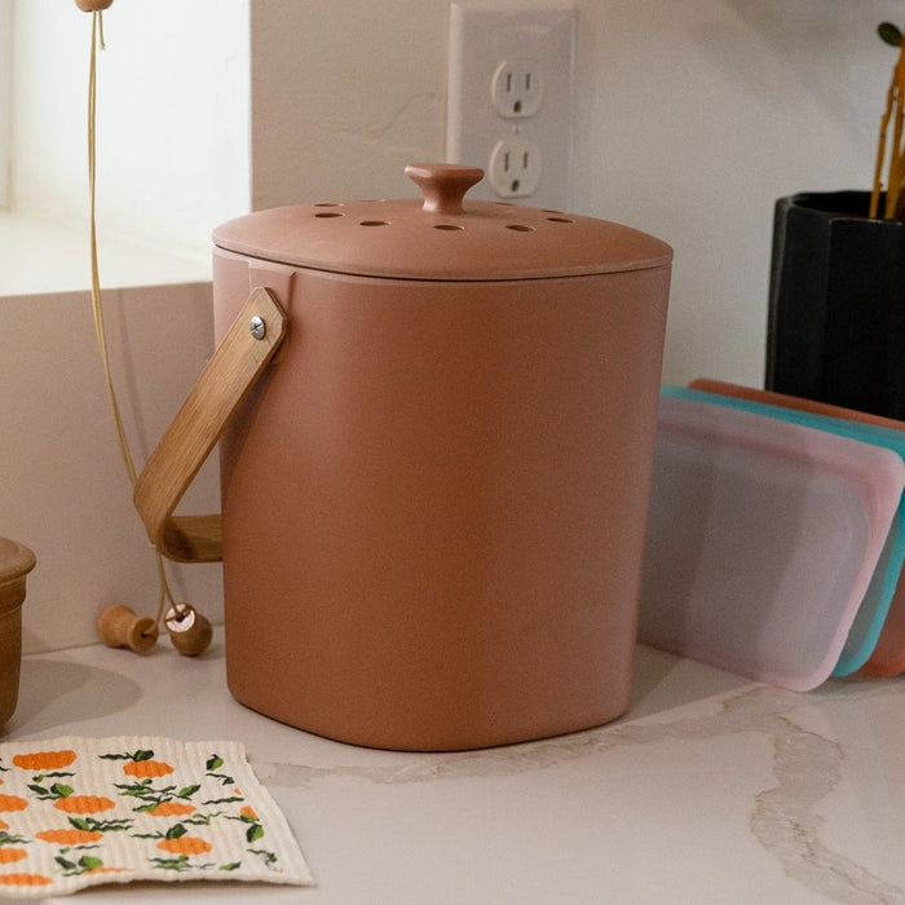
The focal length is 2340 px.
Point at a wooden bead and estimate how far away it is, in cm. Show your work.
Location: (126, 628)
Edge pixels: (97, 619), (157, 639)
Size in pixels = √((157 - 97)² + (639 - 619)²) = 63 px
Real size ≈ 3.0 cm
Distance = focal length · real size / size in pixels = 2340 · 3.0 / 63 = 111.4 cm
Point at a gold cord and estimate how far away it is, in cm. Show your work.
Location: (93, 291)
Edge pixels: (93, 17), (155, 622)
Size in pixels = √((155 - 93)² + (622 - 17)²) = 608 px
Real size ≈ 29.9 cm
Distance = focal length · real size / size in pixels = 2340 · 29.9 / 608 = 115.1 cm
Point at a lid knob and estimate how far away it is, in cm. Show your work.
Location: (444, 184)
Edge pixels: (406, 175), (479, 181)
Size in pixels = √((479 - 406)² + (181 - 175)²) = 73 px
Real size ≈ 3.2 cm
Distance = focal length · real size / size in pixels = 2340 · 3.2 / 73 = 102.6 cm
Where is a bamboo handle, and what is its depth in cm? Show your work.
Location: (206, 432)
Edge pixels: (159, 551), (265, 290)
Size in pixels = √((265 - 159)² + (551 - 290)²) = 282 px
Real size ≈ 12.5 cm
Distance = focal length · real size / size in pixels = 2340 · 12.5 / 282 = 103.7 cm
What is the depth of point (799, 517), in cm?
111.9
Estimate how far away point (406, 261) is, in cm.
97.2
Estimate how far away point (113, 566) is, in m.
1.157
